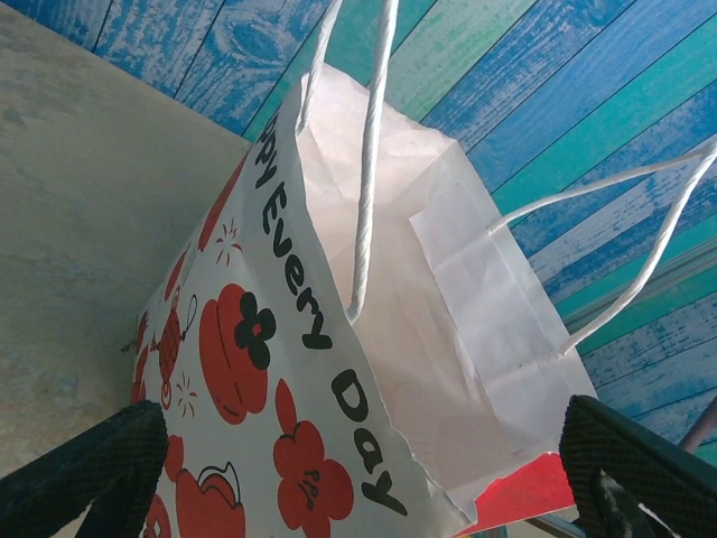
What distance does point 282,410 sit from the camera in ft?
0.514

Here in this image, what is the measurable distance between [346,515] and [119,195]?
382mm

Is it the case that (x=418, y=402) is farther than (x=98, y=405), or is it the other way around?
(x=98, y=405)

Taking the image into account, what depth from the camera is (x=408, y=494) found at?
0.113m

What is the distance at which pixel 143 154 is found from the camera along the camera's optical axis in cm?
45.6

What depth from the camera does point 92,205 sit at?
15.14 inches

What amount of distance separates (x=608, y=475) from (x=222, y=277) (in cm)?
15.2

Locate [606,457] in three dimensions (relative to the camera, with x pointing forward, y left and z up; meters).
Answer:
(0.078, -0.044, -0.034)

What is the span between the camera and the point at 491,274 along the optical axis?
9.81 inches

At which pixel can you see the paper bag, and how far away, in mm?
(257, 371), 167 mm

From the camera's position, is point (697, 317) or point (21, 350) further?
point (697, 317)

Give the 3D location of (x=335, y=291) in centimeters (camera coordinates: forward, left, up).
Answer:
(12.8, 0.7, -0.7)

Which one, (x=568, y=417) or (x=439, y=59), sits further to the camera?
(x=439, y=59)

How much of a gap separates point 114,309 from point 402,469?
31.3 centimetres

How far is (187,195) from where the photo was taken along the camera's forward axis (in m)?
0.464

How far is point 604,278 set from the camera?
92.5 centimetres

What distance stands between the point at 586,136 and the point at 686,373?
20.10 inches

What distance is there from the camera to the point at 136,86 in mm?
503
